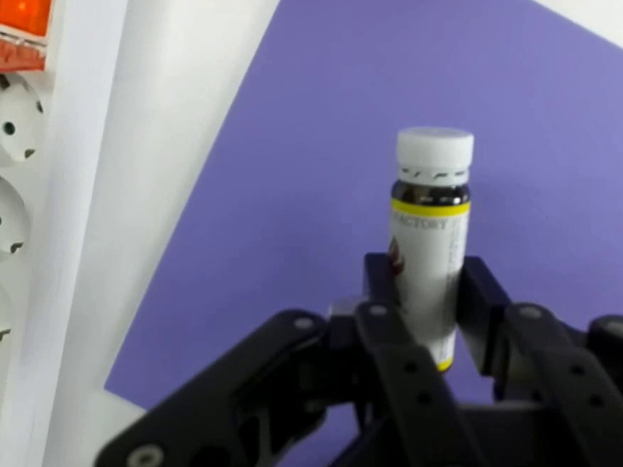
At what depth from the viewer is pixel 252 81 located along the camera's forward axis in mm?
234

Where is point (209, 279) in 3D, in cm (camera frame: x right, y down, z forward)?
(-4.9, 2.2, 25.5)

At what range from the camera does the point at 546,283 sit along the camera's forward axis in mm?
236

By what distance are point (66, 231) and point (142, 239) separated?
0.107ft

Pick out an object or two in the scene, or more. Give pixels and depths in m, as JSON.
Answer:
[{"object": "bottle", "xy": [432, 237], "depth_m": 0.150}]

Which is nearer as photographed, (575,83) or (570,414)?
(570,414)

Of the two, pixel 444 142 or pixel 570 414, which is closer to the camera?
pixel 570 414

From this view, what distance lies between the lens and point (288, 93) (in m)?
0.233

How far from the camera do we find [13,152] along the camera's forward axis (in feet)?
0.744

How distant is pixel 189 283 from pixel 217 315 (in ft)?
0.069

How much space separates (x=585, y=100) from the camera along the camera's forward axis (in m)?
0.219

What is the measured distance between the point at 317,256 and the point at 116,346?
0.114 meters

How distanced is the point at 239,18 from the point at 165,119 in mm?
57

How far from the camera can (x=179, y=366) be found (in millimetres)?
267

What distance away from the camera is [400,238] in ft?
0.510

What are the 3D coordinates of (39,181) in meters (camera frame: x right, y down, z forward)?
(-0.111, -0.021, 0.217)

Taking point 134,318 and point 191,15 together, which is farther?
point 134,318

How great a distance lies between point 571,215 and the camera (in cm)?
22.9
